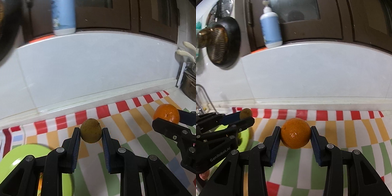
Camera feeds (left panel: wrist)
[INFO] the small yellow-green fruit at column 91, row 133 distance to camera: 4.2 inches.
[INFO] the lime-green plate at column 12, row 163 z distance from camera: 7.5 inches.
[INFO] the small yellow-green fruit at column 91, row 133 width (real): 0.9 inches.
